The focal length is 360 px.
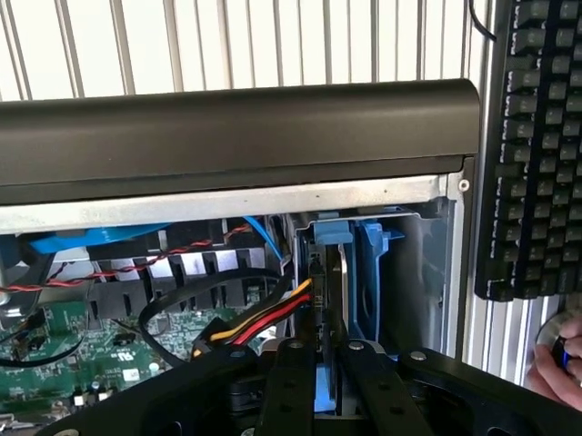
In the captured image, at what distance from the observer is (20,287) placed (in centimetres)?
14.5

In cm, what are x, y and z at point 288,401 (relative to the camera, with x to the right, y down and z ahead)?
(0.0, 3.9, 7.6)

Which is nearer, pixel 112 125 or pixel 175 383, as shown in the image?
pixel 175 383

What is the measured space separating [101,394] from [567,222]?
43.5 cm

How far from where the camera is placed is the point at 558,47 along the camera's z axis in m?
0.271

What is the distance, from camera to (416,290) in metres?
0.205

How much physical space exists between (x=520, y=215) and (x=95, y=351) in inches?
15.18

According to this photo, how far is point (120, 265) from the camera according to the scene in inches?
8.56

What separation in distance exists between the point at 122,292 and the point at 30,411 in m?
0.207

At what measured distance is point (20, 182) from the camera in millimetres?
131

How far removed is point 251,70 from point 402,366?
0.862ft

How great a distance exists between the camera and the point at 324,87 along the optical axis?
5.64 inches

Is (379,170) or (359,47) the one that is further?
(359,47)

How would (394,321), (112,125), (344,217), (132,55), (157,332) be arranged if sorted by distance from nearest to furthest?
(112,125) < (344,217) < (394,321) < (132,55) < (157,332)

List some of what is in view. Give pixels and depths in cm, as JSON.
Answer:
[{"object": "desk", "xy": [226, 41], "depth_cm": 28.6}, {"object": "disk", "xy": [332, 282], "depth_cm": 17.2}]

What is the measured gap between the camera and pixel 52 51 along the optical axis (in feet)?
0.904

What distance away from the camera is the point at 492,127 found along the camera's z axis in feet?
1.009

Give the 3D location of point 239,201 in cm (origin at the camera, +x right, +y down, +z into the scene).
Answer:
(-2.0, -0.8, 14.1)
